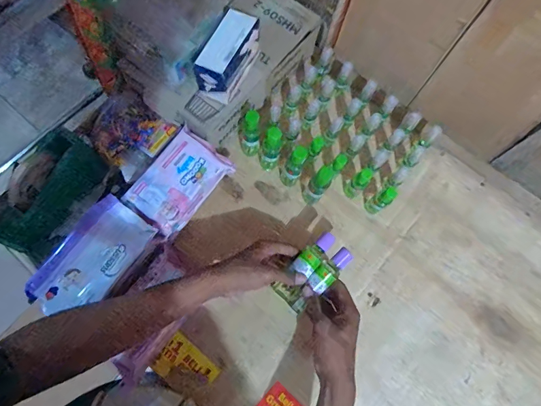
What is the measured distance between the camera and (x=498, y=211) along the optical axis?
71.2 centimetres

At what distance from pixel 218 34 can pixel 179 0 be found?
0.101 metres

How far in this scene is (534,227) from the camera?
2.329ft

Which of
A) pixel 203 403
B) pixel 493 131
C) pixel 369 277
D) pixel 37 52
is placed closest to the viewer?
pixel 37 52

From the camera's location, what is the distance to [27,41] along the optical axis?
49.2 cm

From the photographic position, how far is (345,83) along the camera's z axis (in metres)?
0.736

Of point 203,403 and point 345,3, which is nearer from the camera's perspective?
point 203,403

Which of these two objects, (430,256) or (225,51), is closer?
(225,51)

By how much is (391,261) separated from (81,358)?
0.484 meters

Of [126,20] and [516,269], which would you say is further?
[516,269]

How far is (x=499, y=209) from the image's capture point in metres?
0.715

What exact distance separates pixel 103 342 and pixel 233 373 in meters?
0.228

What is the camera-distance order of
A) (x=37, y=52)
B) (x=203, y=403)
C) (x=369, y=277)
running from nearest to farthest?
1. (x=37, y=52)
2. (x=203, y=403)
3. (x=369, y=277)

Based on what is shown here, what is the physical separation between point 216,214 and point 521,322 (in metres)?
0.508

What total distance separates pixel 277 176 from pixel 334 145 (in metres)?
0.117

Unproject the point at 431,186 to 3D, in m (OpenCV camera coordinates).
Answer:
(0.277, -0.028, 0.702)

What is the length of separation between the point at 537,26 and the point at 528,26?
11mm

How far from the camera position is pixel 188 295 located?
490 millimetres

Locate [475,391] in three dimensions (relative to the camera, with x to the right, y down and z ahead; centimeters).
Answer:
(30.6, 28.3, 61.4)

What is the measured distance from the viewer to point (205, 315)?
0.617 meters

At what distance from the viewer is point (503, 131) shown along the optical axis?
2.402 ft

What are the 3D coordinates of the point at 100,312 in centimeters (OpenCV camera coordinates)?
(-20.3, 13.0, 45.5)

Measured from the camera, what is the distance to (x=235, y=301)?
0.626 metres
